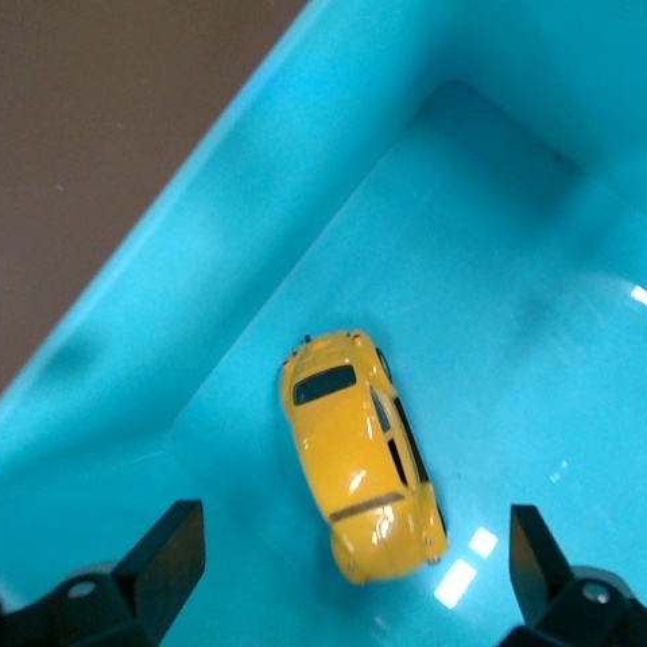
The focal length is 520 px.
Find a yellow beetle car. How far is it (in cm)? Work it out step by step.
Pixel: (372, 491)
Edge pixels: (318, 337), (402, 575)
Span in pixels = √((402 − 318)² + (575 − 337)²) = 252 px
Real span ≈ 10.2 cm
Depth = focal length × real span ÷ span in pixels = 520 × 10.2 ÷ 252 = 21.0 cm
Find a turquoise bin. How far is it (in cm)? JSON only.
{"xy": [558, 201], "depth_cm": 23.2}
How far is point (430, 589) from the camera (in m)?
0.233
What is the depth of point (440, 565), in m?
0.233
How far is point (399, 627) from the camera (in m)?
0.233
